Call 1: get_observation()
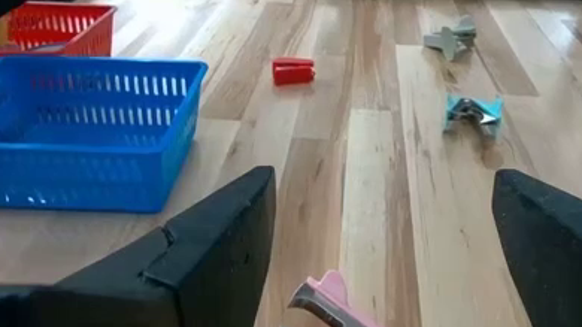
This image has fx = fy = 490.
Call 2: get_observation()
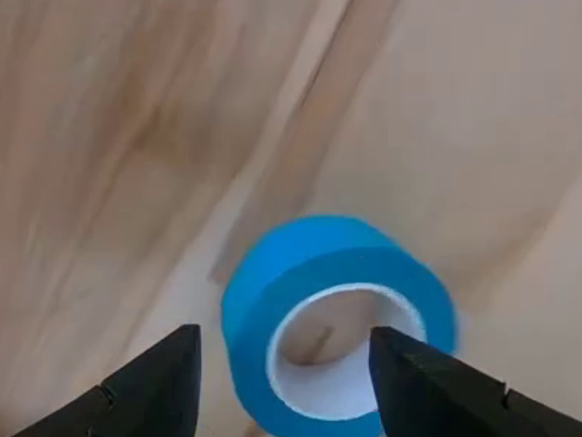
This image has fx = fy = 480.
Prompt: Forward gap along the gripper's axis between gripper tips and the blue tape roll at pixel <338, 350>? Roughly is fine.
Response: Looks like 43 mm.

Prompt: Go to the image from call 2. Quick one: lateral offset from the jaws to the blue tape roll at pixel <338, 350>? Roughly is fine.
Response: 22 mm right, approximately.

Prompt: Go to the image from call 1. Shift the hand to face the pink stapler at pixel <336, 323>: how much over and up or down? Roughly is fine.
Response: Slide 14 mm left and 117 mm down.

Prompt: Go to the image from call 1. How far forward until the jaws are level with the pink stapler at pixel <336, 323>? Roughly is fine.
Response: 87 mm in the pointing direction.

